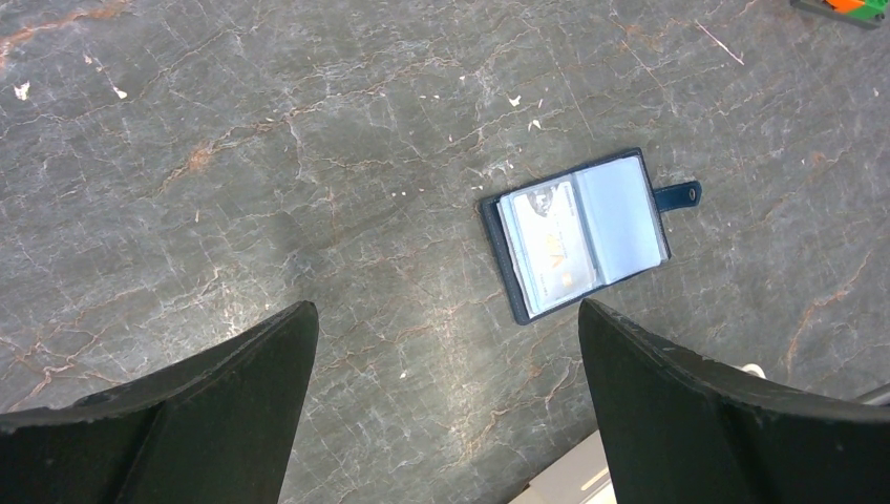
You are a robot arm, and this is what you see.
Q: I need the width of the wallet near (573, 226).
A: about 10.2 centimeters
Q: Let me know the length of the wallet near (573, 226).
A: about 17.8 centimeters
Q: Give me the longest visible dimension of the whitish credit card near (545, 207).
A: about 9.4 centimeters
